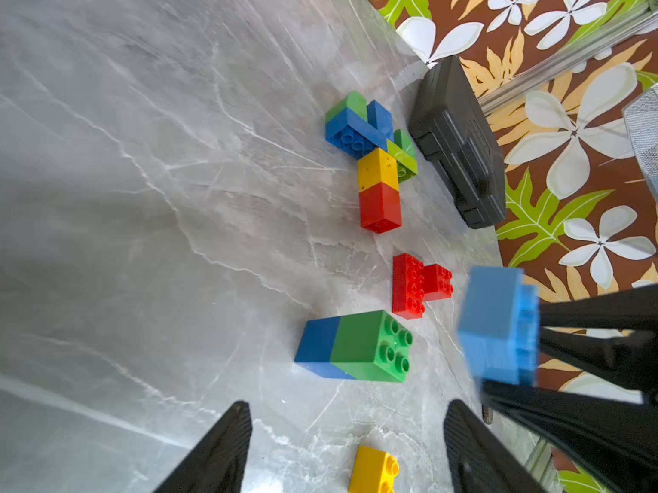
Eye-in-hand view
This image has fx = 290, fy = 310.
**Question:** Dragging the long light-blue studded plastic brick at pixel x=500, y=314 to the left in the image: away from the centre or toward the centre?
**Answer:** toward the centre

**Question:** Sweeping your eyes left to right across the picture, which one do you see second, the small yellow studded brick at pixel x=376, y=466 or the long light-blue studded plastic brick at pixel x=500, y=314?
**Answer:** the long light-blue studded plastic brick

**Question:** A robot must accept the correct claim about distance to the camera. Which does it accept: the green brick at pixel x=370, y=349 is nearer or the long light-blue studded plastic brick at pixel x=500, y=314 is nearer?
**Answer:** the long light-blue studded plastic brick is nearer

